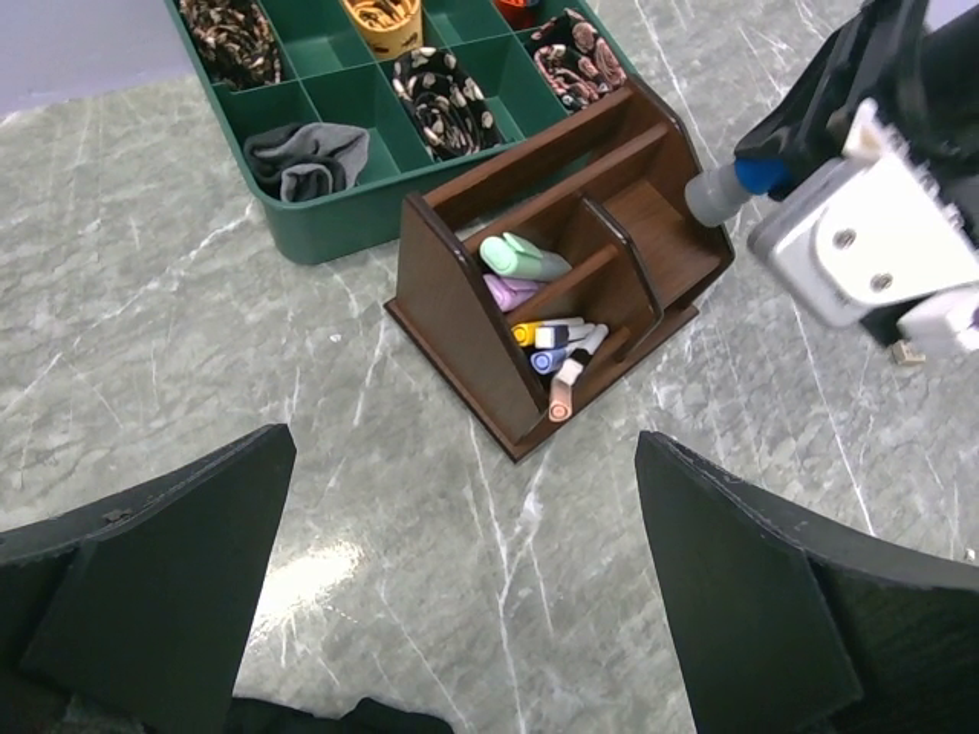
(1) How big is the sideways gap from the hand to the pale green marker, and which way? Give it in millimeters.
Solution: Right by 16 millimetres
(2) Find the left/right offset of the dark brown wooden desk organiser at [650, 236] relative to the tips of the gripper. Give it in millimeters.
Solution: Right by 112 millimetres
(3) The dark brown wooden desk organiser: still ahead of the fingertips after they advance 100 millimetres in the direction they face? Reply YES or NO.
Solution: YES
